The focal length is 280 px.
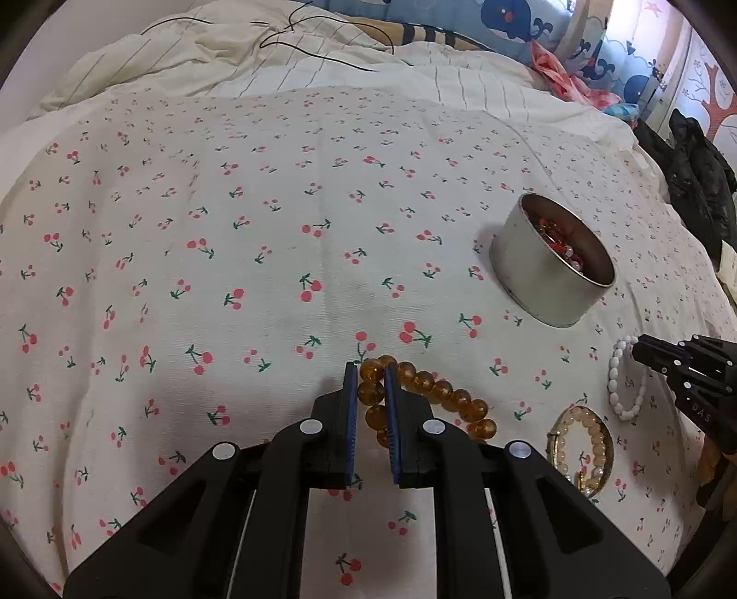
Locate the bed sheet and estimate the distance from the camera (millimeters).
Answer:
(231, 208), 177 millimeters

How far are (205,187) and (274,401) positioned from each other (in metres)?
0.165

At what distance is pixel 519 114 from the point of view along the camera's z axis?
0.447m

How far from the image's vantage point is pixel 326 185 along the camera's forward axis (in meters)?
0.200

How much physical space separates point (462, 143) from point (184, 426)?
0.381 meters

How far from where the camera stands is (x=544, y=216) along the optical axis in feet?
0.666

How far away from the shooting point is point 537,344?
6.28 inches

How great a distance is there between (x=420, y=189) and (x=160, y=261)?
0.209 metres

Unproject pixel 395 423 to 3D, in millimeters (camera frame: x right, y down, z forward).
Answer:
(9, 38, 81)

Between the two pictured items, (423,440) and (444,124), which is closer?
(423,440)

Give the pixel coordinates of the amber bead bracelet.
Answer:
[429, 396]

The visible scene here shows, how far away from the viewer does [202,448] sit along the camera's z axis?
107 millimetres

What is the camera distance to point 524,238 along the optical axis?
161 mm

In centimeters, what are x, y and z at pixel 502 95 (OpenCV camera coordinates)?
(29.5, -44.1, 44.2)

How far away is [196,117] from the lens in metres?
0.283

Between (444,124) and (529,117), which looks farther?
(529,117)

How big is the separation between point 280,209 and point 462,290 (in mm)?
132

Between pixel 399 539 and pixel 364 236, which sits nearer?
pixel 399 539

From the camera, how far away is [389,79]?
0.395 metres
